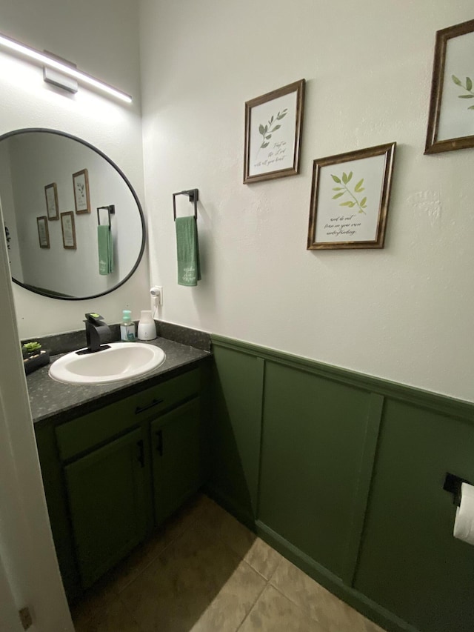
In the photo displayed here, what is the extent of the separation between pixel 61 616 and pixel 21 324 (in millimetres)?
1076

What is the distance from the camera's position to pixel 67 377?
3.36 feet

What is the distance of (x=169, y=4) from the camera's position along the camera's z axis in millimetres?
1223

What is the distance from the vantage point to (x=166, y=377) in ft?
3.77

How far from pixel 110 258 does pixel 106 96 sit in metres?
0.80

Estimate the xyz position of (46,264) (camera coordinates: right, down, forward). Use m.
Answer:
(-0.92, -0.25, 1.24)

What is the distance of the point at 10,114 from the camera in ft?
3.49

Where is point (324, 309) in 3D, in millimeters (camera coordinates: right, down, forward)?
(332, -25, 972)

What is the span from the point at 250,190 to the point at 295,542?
161 centimetres

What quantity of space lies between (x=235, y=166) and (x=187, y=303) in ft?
2.34

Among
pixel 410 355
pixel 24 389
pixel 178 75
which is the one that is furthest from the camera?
pixel 178 75

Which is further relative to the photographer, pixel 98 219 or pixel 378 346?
pixel 98 219

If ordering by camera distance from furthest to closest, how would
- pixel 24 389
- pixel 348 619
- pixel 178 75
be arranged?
pixel 178 75 → pixel 348 619 → pixel 24 389

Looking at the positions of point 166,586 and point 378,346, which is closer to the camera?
point 378,346

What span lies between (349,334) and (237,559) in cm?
120

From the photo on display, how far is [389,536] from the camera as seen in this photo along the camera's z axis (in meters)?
0.94

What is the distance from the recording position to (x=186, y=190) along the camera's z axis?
4.29 feet

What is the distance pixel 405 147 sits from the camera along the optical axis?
755 millimetres

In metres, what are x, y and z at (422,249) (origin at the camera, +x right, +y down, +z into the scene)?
(0.56, -0.20, 0.77)

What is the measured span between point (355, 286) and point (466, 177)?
39 centimetres

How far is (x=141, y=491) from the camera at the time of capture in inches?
44.8

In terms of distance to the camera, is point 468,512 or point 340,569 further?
point 340,569

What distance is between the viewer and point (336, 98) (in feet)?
2.78
